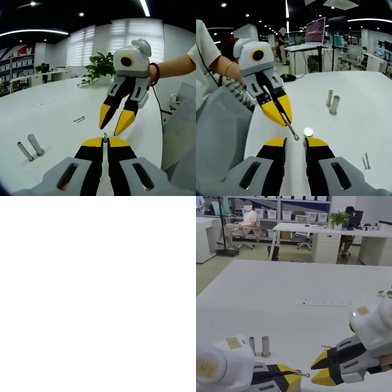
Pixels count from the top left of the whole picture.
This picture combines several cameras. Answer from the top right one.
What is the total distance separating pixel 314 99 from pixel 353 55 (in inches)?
104.71

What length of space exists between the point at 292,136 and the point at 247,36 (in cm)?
421.0

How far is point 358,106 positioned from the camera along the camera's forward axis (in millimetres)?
268

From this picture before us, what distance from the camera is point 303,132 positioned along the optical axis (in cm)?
22.6

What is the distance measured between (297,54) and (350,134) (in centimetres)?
194.9

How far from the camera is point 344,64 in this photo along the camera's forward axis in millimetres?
2500

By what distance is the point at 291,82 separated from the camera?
476 mm

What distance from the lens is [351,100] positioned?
301mm

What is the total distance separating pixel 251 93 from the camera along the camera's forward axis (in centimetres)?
14.1

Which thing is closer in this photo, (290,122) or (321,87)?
(290,122)

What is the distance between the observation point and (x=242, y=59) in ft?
0.423

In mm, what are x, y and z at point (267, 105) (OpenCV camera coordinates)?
(-42, 13, 133)

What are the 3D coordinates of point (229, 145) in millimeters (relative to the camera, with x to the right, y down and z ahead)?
(-194, 140, 174)

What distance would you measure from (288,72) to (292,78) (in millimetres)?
2449

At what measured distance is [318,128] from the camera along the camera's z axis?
0.230 metres

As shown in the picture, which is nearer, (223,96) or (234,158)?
(234,158)

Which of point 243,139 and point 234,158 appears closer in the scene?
point 234,158
